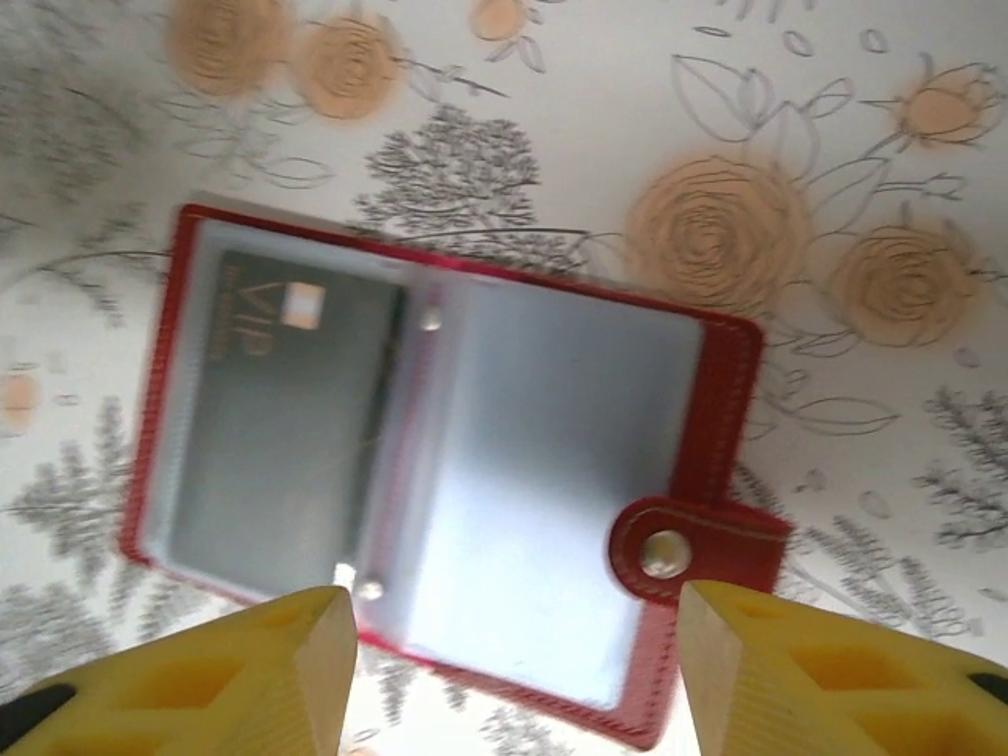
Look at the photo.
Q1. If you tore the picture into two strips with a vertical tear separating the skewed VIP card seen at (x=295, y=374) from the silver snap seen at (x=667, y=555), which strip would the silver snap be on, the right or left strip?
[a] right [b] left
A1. [a] right

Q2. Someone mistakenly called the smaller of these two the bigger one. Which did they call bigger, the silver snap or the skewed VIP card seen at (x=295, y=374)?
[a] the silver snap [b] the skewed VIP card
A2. [a] the silver snap

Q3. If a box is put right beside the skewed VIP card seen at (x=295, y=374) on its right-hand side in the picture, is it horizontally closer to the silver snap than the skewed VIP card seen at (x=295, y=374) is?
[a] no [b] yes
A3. [b] yes

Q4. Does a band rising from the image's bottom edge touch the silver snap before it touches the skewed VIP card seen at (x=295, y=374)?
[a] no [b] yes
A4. [b] yes

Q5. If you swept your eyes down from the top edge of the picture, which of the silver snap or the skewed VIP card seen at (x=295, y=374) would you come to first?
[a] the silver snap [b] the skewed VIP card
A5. [b] the skewed VIP card

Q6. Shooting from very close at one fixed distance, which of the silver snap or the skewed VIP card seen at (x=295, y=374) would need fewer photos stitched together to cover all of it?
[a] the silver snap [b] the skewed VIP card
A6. [a] the silver snap

